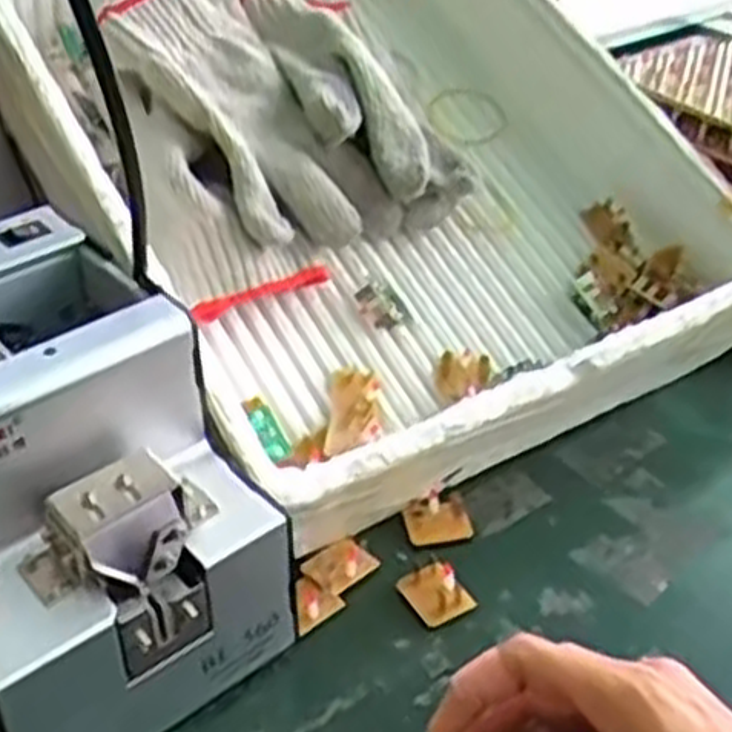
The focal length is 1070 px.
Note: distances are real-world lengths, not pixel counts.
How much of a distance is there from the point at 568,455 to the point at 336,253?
0.543 ft

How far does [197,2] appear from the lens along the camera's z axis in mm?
600

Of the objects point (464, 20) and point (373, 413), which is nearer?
point (373, 413)

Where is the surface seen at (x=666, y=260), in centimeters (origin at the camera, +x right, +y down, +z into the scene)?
(17.2, -6.1, 61.0)

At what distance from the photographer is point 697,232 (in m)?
0.612

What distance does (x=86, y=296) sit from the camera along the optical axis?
0.478 metres

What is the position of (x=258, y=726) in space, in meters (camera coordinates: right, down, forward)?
(-0.043, 0.145, 0.437)

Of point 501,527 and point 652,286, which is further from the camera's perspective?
point 652,286

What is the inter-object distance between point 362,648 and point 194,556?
0.340 feet

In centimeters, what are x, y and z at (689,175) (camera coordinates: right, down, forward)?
(18.3, -10.8, 60.1)

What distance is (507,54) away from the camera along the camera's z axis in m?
0.686

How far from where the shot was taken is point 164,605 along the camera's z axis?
0.398 metres

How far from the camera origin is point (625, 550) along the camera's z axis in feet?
1.669

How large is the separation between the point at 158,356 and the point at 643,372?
0.852 ft

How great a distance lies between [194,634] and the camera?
0.412 m

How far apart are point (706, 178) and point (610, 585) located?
0.785 feet

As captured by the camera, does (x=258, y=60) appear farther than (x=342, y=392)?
Yes

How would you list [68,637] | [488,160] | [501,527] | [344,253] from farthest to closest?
[488,160] > [344,253] > [501,527] > [68,637]

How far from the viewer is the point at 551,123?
680 millimetres

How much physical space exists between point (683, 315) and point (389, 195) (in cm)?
17.1

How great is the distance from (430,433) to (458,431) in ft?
0.049

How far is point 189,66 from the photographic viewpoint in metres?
0.583

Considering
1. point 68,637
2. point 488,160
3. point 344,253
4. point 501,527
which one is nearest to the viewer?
point 68,637
